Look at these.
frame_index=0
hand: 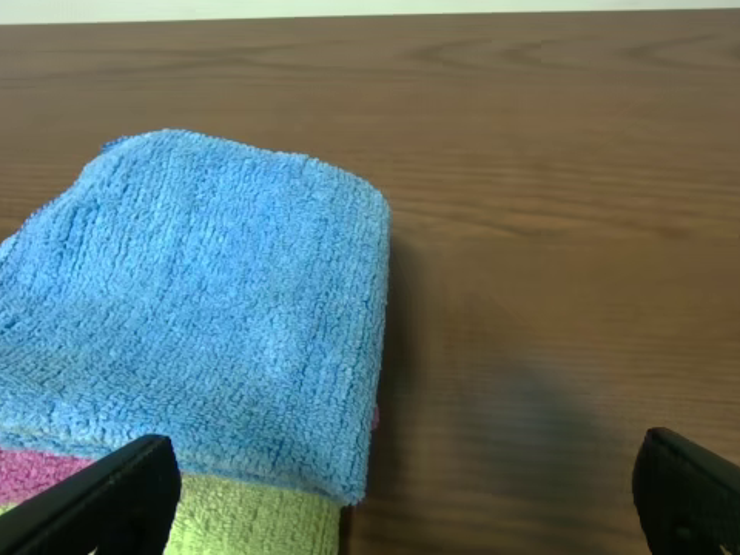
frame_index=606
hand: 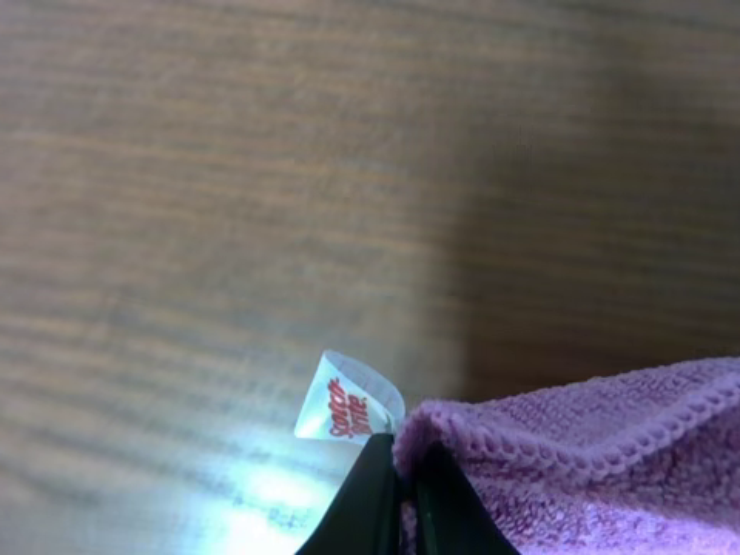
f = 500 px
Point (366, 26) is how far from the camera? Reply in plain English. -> Its depth is about 18.9 centimetres.
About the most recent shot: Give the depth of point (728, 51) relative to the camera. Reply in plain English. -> Depth: 17.2 centimetres.
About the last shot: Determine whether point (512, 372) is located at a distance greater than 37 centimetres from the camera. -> No
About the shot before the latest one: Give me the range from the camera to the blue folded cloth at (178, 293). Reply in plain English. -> Its depth is about 17.4 centimetres.
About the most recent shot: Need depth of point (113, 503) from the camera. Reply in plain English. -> Estimated at 19.1 centimetres.
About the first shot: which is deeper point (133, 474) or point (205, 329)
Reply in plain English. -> My answer is point (205, 329).
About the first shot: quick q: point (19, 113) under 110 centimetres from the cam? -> Yes
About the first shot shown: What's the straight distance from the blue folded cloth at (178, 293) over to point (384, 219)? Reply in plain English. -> Estimated: 8.5 centimetres.
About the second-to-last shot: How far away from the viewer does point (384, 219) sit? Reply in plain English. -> 21.0 centimetres, roughly.
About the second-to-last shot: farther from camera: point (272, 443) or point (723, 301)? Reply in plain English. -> Point (723, 301) is the farther one.
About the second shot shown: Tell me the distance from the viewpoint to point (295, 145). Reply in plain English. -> That's 19.0 centimetres.
